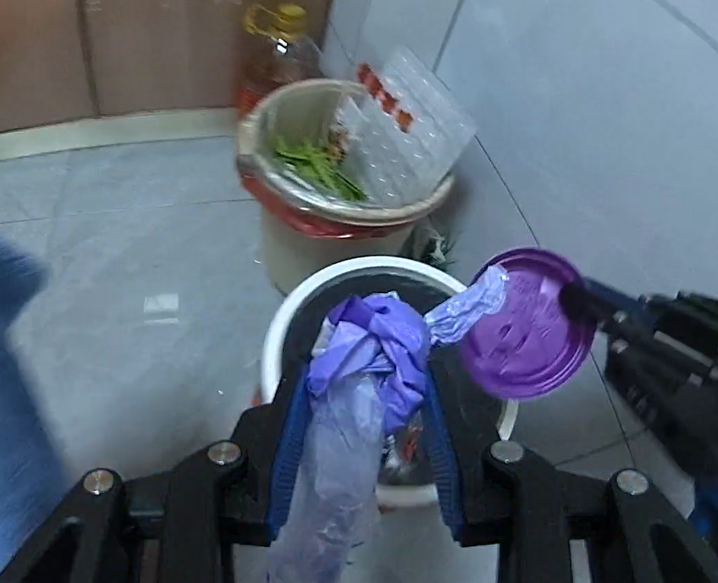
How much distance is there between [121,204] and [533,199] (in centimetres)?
71.5

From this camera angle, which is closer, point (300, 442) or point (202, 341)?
point (300, 442)

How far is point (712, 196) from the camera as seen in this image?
0.795ft

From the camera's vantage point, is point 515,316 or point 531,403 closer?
point 515,316

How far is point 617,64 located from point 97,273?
0.795 metres

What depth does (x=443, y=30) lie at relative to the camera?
1.814ft

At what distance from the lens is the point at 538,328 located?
22.5cm

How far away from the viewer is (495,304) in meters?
0.144

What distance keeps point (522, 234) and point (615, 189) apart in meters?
0.154

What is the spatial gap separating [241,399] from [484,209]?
44.0 cm

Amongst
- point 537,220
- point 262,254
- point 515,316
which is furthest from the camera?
point 262,254

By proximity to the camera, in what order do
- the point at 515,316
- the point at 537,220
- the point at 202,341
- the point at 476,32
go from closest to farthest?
the point at 515,316
the point at 537,220
the point at 476,32
the point at 202,341

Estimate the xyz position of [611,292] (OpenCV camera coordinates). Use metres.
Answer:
(0.139, 0.003, 0.205)

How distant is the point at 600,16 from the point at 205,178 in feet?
2.421

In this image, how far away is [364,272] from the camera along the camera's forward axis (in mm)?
441

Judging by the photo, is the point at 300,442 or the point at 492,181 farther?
the point at 492,181

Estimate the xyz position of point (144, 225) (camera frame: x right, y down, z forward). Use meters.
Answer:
(-0.396, -0.115, 0.706)

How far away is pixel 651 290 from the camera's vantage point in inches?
12.44

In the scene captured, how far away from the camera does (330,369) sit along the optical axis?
0.113 meters

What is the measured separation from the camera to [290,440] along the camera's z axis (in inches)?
3.53

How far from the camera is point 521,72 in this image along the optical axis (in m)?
0.437

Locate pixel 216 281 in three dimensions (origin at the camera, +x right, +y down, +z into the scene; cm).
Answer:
(-24.0, -1.5, 68.8)

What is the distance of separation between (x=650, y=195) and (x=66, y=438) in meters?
0.774
